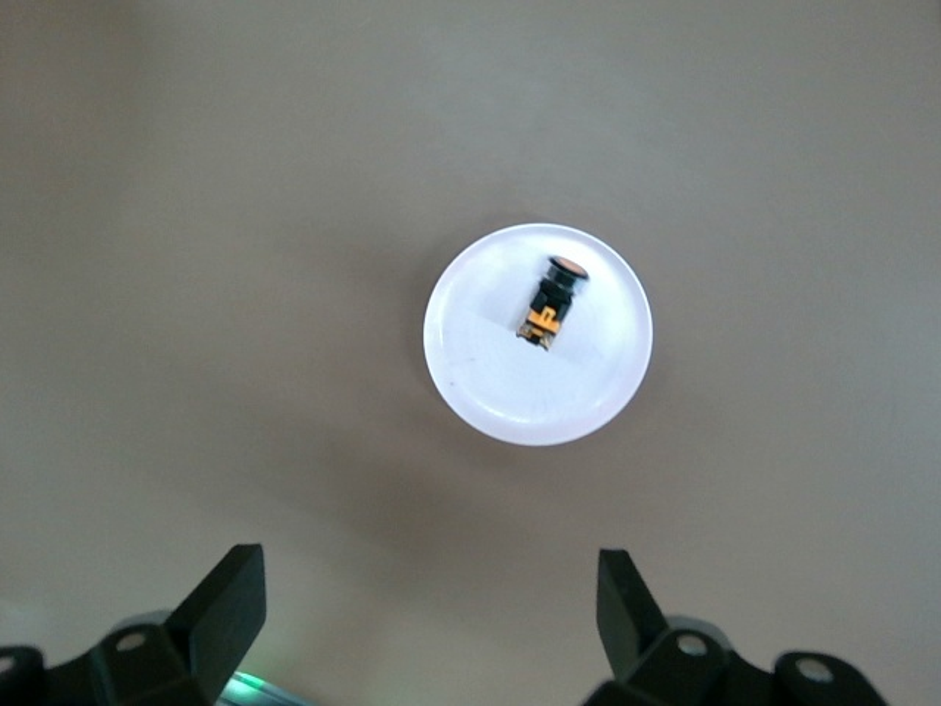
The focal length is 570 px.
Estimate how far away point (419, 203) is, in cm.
45.6
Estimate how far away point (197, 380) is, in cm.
50.7
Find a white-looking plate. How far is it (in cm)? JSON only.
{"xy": [521, 393], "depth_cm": 49.2}
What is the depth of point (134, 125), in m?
0.453
